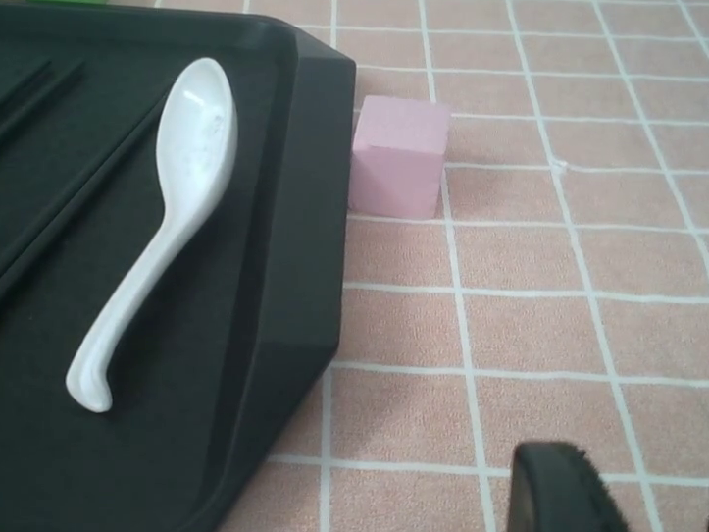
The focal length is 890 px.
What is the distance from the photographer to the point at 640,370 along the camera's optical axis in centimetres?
34.2

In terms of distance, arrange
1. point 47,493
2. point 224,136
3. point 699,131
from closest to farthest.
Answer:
1. point 47,493
2. point 224,136
3. point 699,131

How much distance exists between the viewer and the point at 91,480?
277 mm

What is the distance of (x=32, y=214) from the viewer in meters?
0.367

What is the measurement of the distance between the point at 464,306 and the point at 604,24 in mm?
265

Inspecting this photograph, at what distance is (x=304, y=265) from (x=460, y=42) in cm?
25.7

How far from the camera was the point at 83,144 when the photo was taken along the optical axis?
40.5 cm

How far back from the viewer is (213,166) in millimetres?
350

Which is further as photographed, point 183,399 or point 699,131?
point 699,131

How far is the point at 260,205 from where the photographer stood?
14.67 inches

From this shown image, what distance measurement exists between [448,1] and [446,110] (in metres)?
0.191

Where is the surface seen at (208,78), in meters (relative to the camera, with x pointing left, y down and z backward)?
(0.064, -0.082, -0.390)

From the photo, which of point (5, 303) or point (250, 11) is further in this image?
point (250, 11)

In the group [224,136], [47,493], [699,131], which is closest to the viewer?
[47,493]

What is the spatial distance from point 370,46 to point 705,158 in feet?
0.615

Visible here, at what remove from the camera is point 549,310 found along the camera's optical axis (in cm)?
36.2

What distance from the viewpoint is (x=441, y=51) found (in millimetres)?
513

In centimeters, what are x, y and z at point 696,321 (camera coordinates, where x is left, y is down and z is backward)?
(-13.5, 2.2, -36.4)

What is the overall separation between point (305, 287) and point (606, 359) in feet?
0.402

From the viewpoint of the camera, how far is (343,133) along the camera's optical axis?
37.4 centimetres

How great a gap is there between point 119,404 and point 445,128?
7.09 inches

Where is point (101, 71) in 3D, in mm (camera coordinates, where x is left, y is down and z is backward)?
(130, -100, -452)

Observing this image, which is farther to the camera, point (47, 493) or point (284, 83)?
point (284, 83)
